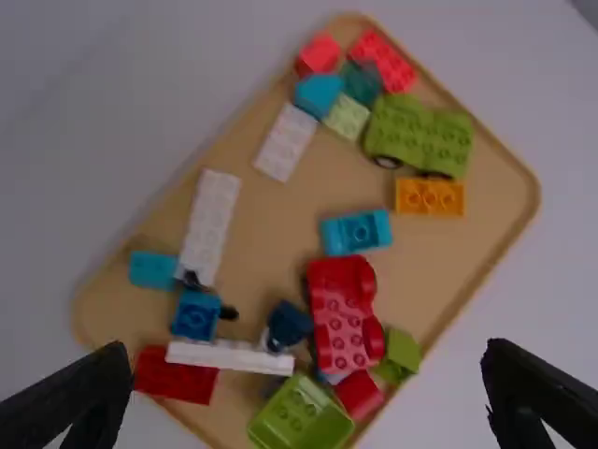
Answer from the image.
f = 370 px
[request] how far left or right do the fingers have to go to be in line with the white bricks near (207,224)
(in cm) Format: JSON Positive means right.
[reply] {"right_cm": -8.6}
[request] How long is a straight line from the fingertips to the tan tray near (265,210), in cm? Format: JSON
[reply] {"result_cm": 23.9}
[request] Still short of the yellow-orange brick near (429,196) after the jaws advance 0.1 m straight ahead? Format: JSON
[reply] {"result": true}
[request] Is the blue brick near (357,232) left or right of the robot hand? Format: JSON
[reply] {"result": "right"}
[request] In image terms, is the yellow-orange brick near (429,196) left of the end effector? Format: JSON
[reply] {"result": false}
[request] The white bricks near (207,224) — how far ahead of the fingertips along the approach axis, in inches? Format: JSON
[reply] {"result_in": 8.4}
